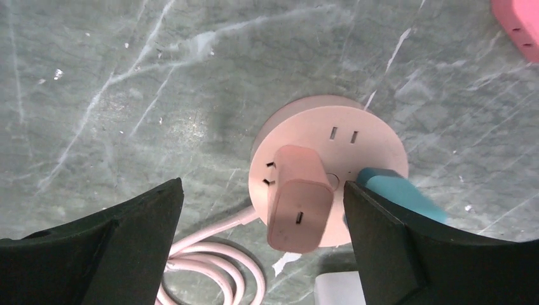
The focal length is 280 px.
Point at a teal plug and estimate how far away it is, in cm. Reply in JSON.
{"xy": [381, 180], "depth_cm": 14.6}
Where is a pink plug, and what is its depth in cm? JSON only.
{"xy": [515, 16], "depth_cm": 15.1}
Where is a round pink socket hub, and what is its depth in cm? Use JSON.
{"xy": [322, 123], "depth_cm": 15.8}
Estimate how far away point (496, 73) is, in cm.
17.7
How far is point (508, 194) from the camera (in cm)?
21.3
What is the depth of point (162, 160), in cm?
19.8
